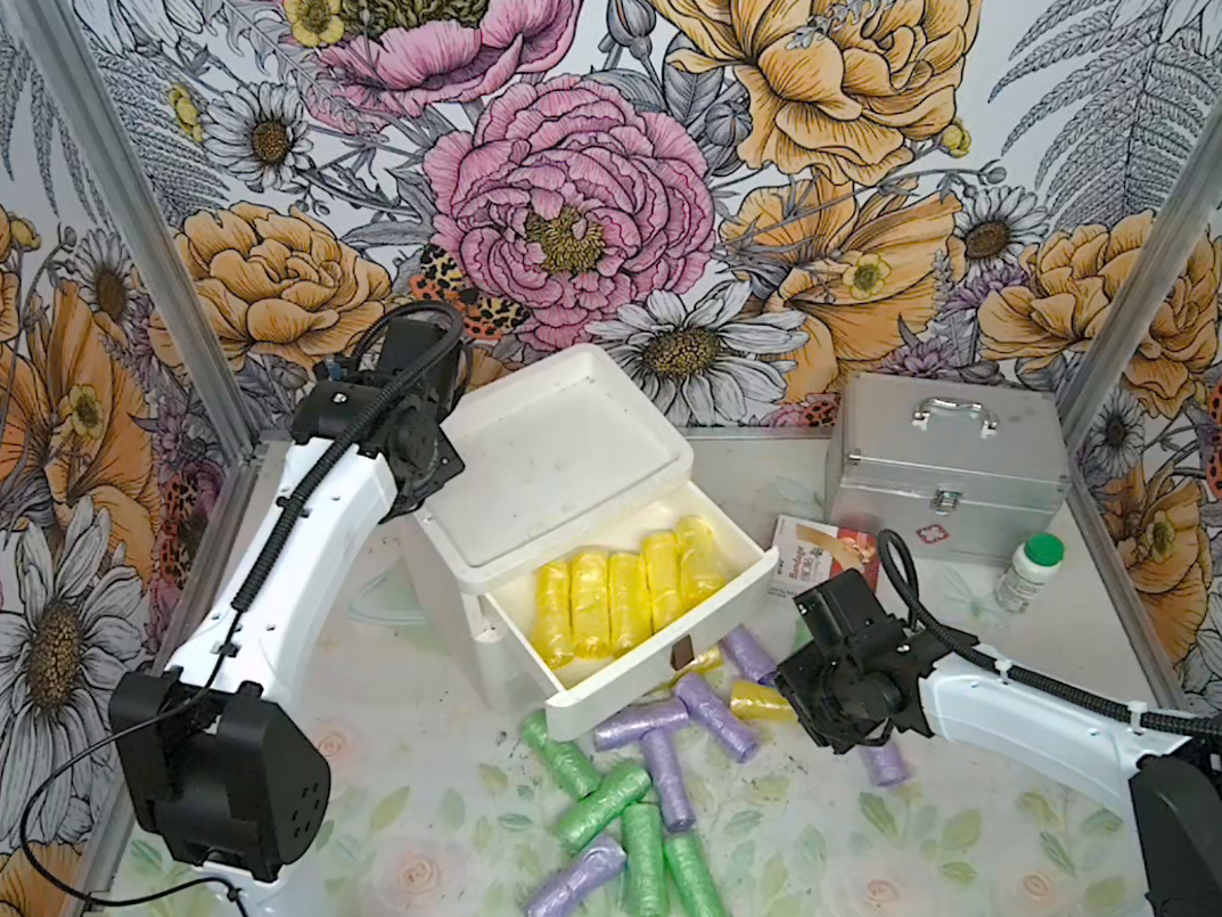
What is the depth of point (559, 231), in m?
1.03
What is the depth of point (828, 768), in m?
0.92
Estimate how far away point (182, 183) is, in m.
0.98
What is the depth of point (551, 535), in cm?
81.1
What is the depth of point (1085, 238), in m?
1.05
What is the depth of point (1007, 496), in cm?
101.8
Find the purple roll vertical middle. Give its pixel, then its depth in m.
(659, 752), 0.907 m
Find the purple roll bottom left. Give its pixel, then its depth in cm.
(605, 857), 83.3 cm
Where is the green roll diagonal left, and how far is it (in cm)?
(624, 787), 88.0 cm
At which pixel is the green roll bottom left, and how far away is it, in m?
(646, 873), 0.825 m
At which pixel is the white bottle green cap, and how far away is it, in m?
(1036, 559), 0.984 m
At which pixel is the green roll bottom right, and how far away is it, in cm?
(704, 903), 81.4 cm
